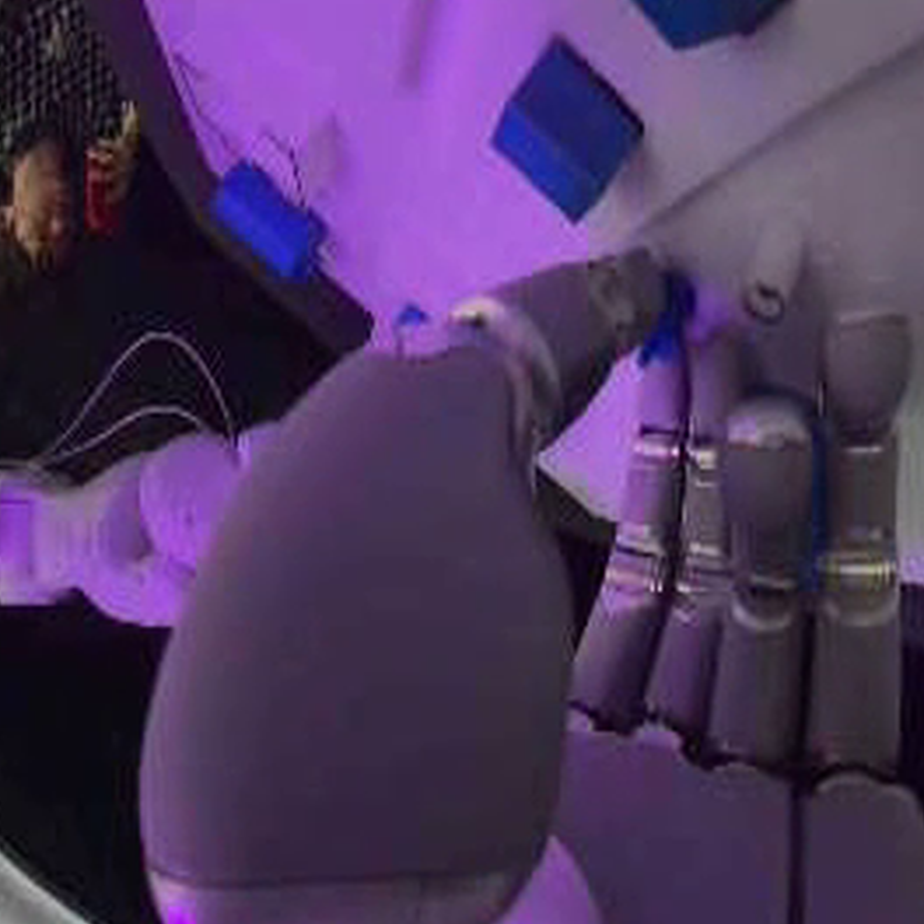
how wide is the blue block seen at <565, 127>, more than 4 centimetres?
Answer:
nope
